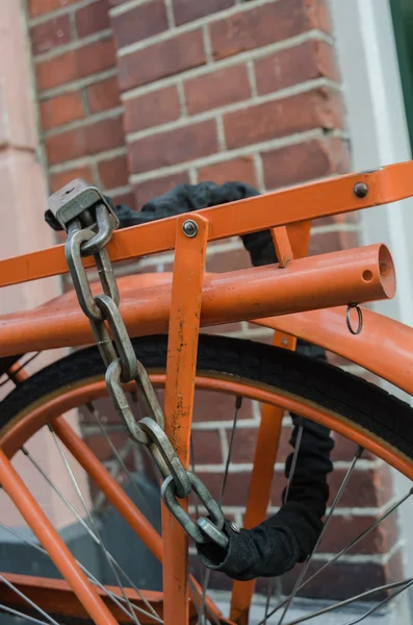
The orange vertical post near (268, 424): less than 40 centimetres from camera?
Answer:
nope
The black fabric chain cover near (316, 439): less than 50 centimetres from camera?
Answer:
nope
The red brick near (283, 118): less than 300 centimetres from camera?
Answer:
yep
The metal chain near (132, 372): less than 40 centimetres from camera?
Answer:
nope
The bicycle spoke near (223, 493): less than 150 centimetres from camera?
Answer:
yep
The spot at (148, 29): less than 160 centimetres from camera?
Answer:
yep
